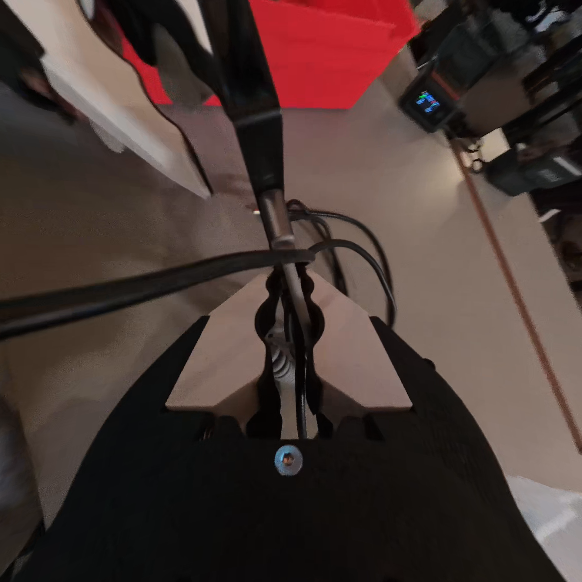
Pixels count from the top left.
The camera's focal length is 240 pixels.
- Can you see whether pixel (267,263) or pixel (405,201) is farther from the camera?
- Pixel (405,201).
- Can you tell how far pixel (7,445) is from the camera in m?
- 0.221 m.
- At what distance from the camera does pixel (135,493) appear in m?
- 0.046 m.
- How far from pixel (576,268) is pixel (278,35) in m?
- 2.780 m.
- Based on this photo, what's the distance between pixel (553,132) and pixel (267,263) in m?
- 3.532 m.
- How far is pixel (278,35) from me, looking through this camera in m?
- 0.208 m.
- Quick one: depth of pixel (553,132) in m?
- 2.233 m.
